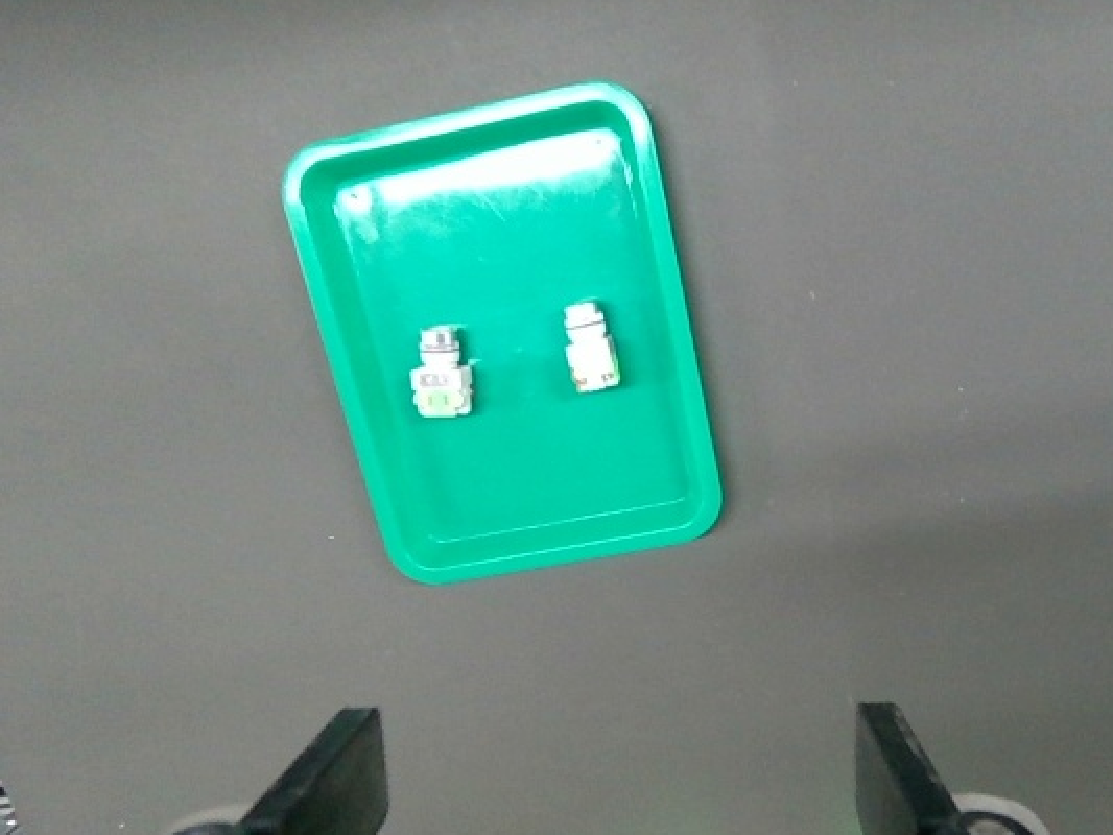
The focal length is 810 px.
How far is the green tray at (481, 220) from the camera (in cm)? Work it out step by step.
Actual span ≈ 33.1 cm
Edges: (456, 112), (551, 562)
Span in the image = √((551 - 456)² + (562 - 112)²) = 460 px
Distance from the camera = focal length × actual span / span in the image = 810 × 33.1 / 460 = 58.3 cm
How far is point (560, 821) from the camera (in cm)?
71.2
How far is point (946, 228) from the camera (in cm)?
57.3
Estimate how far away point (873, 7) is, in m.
0.540
